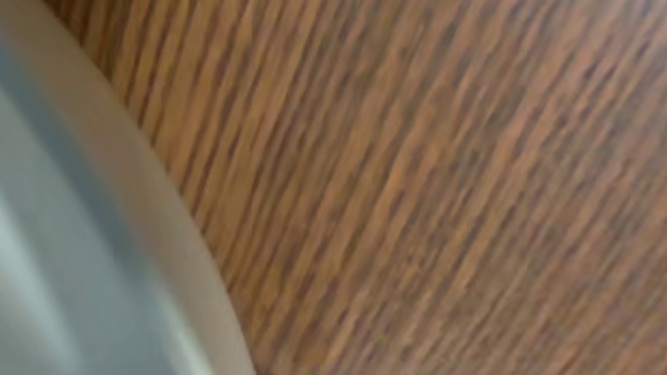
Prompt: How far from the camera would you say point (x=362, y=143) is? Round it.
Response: Approximately 9 centimeters.

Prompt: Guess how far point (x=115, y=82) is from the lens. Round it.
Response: Approximately 9 centimeters.

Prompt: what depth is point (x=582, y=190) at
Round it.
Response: Approximately 9 centimeters.

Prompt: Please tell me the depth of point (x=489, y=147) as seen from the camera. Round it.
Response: Approximately 9 centimeters.

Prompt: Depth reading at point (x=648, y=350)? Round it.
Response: Approximately 10 centimeters.

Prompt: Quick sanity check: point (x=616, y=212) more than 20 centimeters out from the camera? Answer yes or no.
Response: No.

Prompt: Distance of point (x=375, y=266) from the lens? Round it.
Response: Approximately 10 centimeters.

